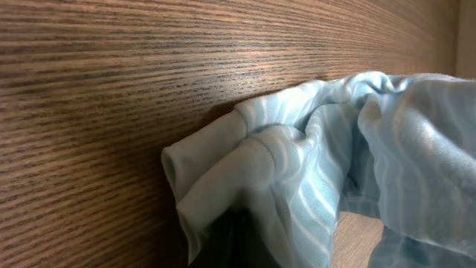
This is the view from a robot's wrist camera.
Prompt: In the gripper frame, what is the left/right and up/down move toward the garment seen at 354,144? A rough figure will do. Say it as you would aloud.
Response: seven centimetres to the right; one centimetre up

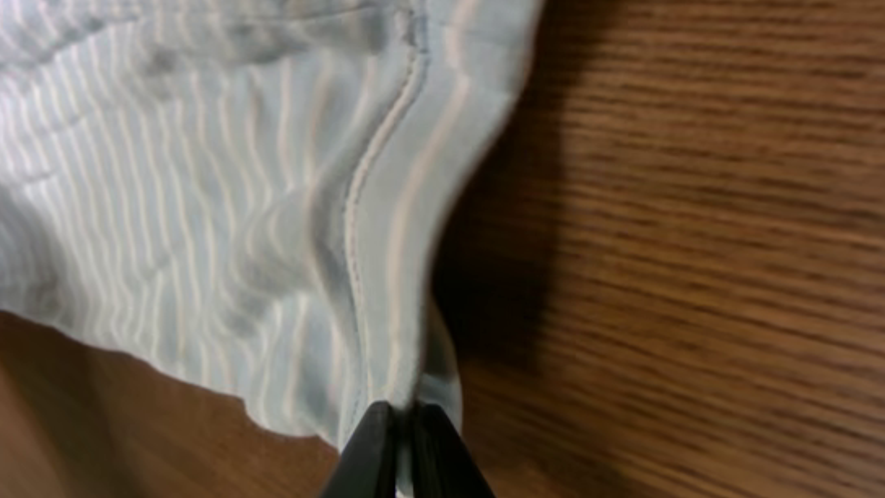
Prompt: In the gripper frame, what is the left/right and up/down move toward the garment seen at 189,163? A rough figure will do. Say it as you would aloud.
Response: six centimetres to the left; three centimetres up

